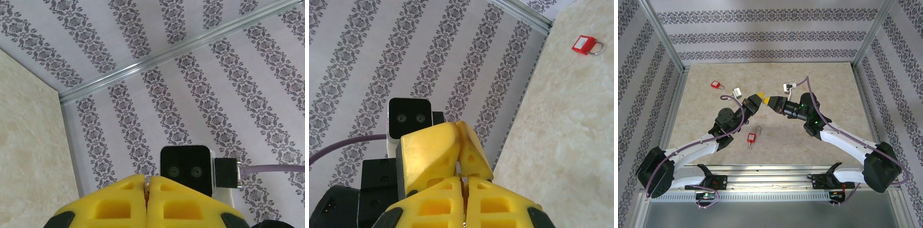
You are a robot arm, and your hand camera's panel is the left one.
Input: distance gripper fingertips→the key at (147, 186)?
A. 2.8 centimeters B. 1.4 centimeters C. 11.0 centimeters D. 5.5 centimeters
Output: B.
